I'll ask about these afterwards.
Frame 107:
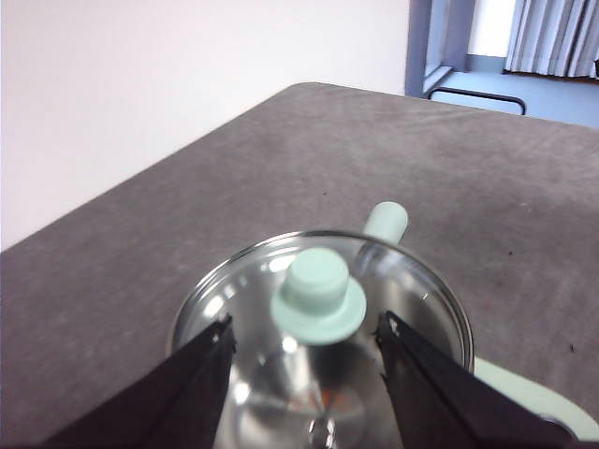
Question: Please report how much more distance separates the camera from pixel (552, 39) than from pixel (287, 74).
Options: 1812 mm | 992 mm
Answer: 1812 mm

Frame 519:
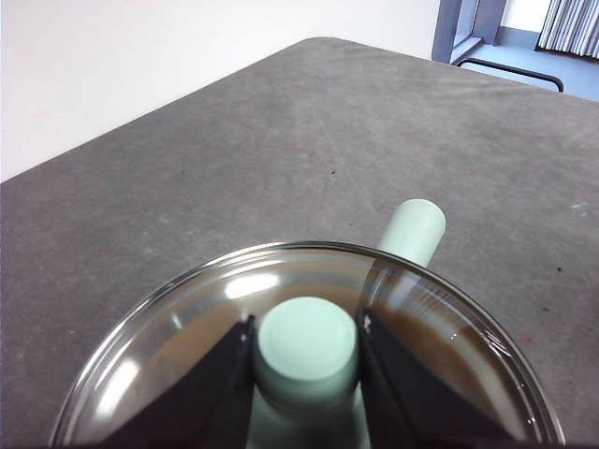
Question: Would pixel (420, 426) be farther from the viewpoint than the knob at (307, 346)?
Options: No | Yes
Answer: No

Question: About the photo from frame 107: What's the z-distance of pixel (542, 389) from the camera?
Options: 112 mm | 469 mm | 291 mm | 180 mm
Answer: 291 mm

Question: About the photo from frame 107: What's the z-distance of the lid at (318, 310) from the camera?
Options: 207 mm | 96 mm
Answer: 207 mm

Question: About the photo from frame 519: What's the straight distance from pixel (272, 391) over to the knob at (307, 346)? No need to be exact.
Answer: 14 mm

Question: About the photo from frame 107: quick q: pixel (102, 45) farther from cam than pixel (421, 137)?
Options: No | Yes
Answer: No

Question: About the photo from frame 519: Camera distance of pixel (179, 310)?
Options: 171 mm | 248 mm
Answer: 171 mm

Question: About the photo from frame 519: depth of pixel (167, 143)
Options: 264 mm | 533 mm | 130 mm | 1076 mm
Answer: 533 mm

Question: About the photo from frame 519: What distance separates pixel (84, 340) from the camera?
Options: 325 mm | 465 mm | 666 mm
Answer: 325 mm

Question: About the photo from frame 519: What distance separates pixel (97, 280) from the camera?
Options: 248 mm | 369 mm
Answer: 369 mm

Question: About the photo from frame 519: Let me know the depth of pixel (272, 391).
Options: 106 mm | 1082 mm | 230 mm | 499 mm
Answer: 106 mm

